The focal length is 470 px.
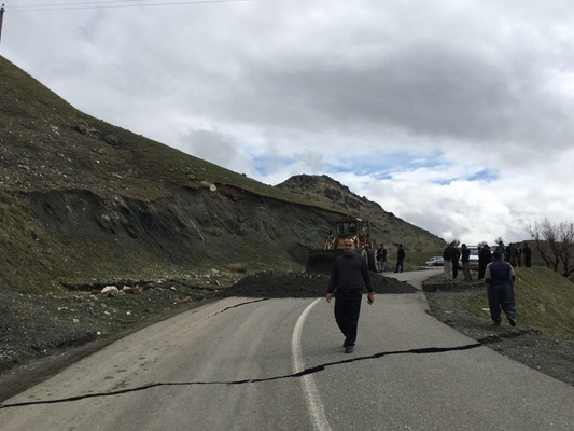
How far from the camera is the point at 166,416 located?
15.9 feet

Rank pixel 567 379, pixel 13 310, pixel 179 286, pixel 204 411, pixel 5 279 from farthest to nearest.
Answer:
pixel 179 286, pixel 5 279, pixel 13 310, pixel 567 379, pixel 204 411

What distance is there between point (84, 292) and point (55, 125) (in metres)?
20.9

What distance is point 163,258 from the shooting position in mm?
25899

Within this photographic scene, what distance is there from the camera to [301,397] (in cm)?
531

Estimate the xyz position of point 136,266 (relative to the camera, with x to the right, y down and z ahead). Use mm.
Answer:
(-6983, 2373, 22045)

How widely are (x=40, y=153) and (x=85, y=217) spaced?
620 cm

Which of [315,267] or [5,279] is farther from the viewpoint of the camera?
[315,267]

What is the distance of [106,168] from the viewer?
3068 centimetres

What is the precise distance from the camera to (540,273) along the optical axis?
31.3 metres

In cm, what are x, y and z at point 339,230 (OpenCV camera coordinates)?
(331, 91, 2941)

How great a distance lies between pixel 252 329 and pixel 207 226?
23844 mm

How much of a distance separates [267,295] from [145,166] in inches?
833

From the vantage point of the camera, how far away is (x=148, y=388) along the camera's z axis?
19.3ft

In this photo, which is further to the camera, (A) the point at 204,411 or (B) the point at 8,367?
(B) the point at 8,367

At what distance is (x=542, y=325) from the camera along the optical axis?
1856 cm

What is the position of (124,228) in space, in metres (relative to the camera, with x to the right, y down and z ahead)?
(-8.65, 0.72, 25.33)

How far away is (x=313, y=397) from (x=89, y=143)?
104ft

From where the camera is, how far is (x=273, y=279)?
19343 millimetres

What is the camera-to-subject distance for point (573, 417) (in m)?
4.69

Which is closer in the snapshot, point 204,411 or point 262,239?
point 204,411

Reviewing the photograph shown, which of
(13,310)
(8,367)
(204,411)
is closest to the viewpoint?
(204,411)

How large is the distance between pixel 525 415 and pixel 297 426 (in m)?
2.33
